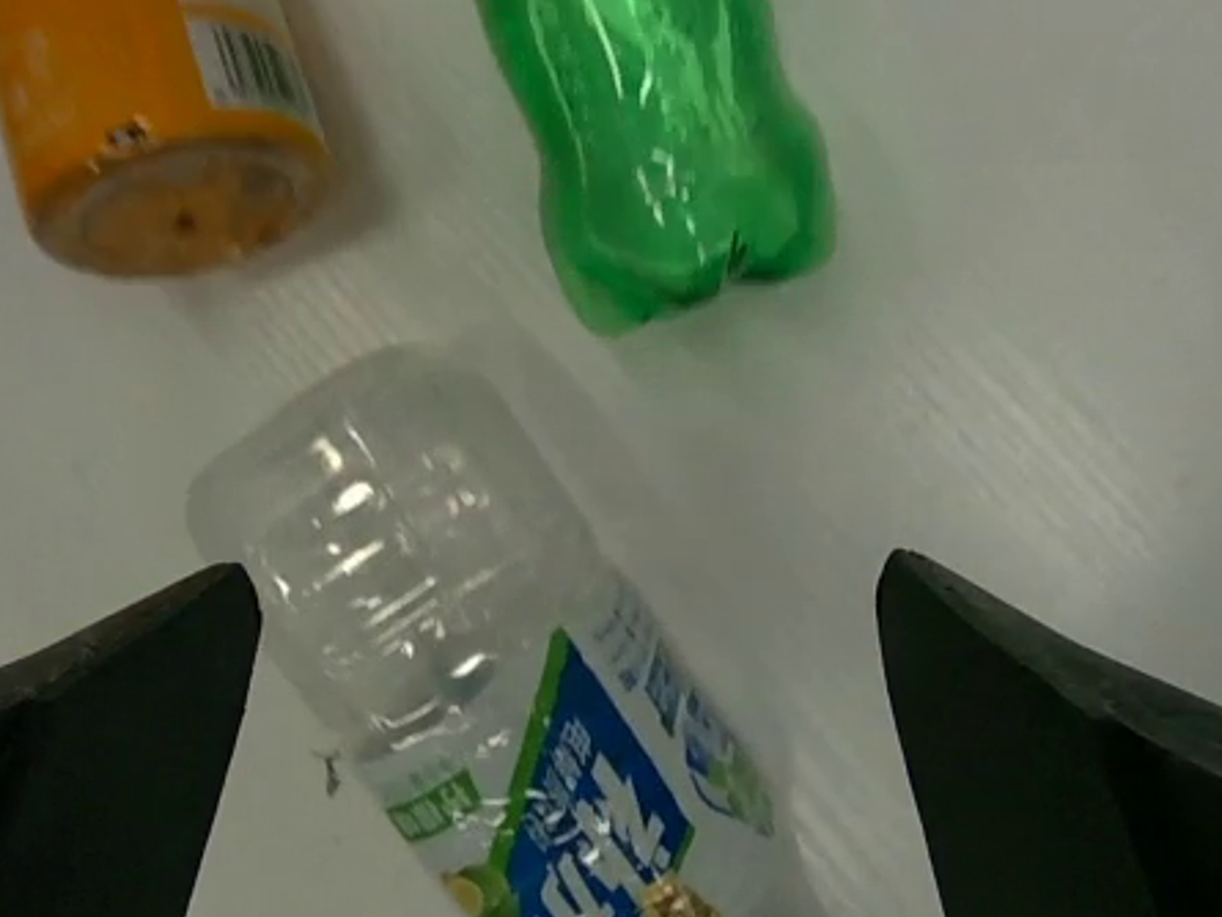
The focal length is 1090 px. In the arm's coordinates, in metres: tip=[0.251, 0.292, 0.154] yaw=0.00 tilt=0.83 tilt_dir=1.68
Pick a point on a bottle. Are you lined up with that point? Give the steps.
Bottle: at (163, 133)
Where the gripper would land if lowered straight down: (643, 484)
Offset right in the picture ≈ -0.087 m
Offset up in the picture ≈ 0.076 m
Picture right, in the arm's axes = (cos(yaw), sin(yaw)) = (cos(0.00), sin(0.00)) = (1.000, 0.000)
Picture up, in the arm's axes = (-sin(yaw), cos(yaw)) = (0.000, 1.000)
Move = offset right × picture right + offset up × picture up = -0.087 × (1.000, 0.000) + 0.076 × (0.000, 1.000) = (-0.087, 0.076) m
Target = tip + move = (0.251, 0.292) + (-0.087, 0.076) = (0.164, 0.368) m
Length of the move = √((-0.087)² + 0.076²) = 0.116 m
Lined up (within 0.02 m)? 0.116 ≥ 0.02, so no
